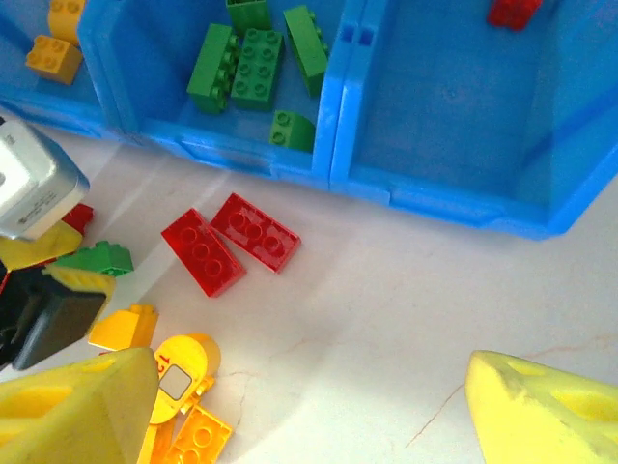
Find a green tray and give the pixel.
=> can't see any green tray
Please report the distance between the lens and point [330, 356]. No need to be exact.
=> 284 millimetres
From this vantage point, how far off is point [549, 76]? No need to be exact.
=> 283 millimetres
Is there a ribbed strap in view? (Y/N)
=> N
